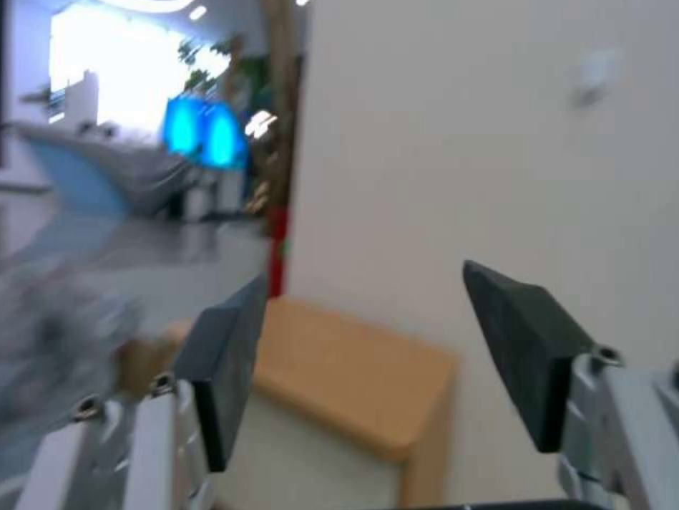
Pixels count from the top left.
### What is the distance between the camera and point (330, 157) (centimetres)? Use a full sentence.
Along the camera's viewing axis, point (330, 157) is 70.6 cm out.

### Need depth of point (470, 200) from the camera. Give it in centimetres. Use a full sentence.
The camera sees point (470, 200) at a depth of 64.2 cm.

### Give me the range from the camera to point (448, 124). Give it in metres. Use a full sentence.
The camera is separated from point (448, 124) by 0.653 m.

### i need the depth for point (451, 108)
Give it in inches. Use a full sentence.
The estimated depth of point (451, 108) from the camera is 25.6 in.

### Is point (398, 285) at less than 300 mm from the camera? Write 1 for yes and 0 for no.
0

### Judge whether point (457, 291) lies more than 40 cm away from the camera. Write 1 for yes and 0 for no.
1

